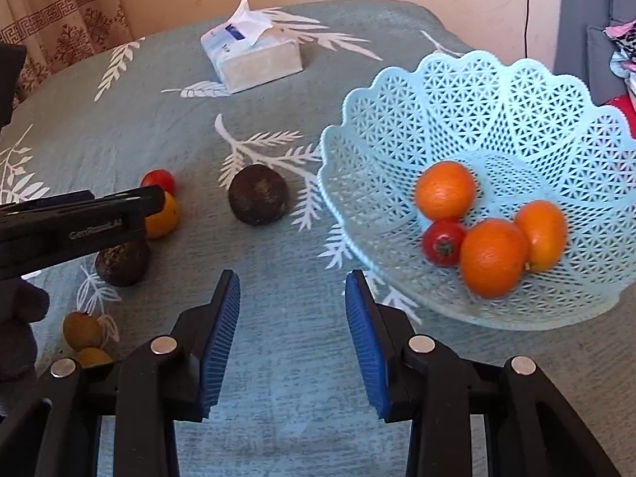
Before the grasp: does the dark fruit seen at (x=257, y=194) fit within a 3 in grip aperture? yes
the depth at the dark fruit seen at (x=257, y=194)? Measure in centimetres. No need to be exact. About 22 cm.
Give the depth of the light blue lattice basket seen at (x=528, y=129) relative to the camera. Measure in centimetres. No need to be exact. Its depth is about 22 cm.
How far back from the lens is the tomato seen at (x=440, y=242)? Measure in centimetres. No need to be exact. Looks like 17 cm.
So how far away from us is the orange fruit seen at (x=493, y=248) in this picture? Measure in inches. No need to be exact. It's 5 in away.
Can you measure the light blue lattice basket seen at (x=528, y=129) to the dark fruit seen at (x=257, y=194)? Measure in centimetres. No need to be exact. I get 21 cm.
